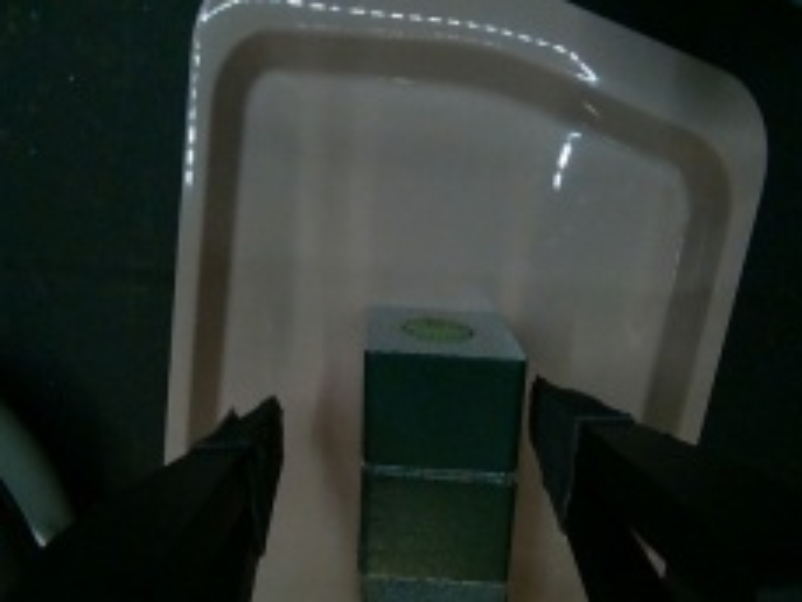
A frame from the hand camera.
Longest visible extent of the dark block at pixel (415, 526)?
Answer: 3.2 cm
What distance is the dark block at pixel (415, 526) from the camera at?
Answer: 12.1 cm
